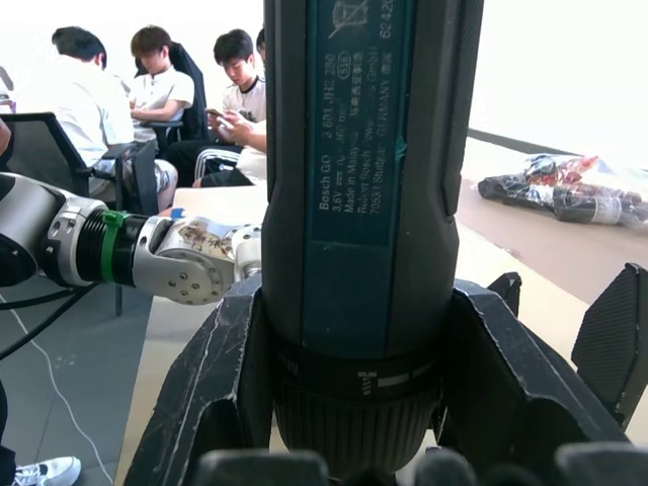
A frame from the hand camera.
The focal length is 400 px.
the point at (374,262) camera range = 6 centimeters.
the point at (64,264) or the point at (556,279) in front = The point at (64,264).
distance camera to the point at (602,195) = 58 centimeters.
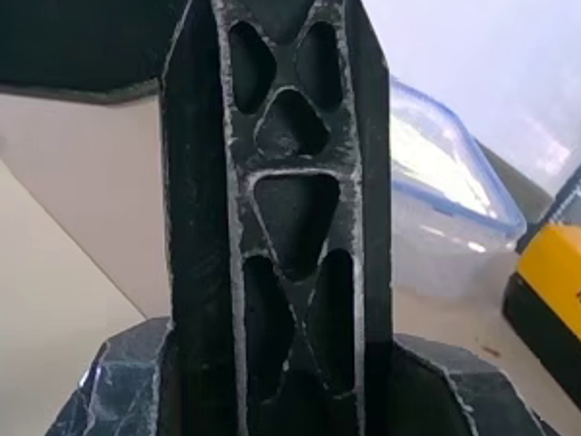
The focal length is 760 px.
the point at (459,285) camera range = 53 centimeters.
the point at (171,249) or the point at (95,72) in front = The point at (171,249).
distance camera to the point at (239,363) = 9 centimeters.
